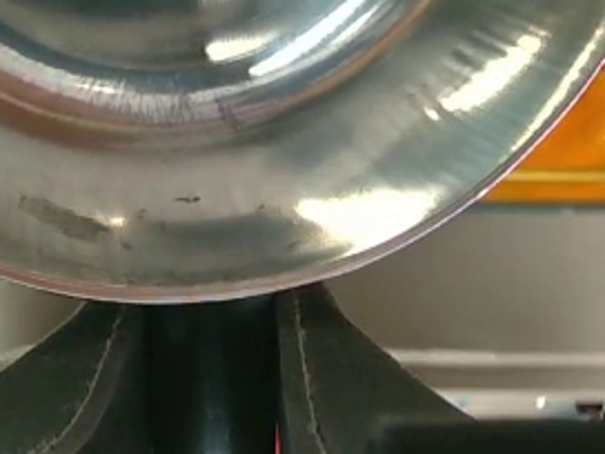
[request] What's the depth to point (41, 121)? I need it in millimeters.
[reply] Roughly 105 mm.
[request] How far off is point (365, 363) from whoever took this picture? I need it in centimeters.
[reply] Roughly 9.4 cm.
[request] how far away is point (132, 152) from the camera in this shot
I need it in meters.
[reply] 0.106 m or so.
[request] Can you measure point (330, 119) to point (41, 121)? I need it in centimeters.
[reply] ~3.6 cm
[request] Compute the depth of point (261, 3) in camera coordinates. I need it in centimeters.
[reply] Roughly 10.9 cm.
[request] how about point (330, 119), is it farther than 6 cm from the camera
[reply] yes
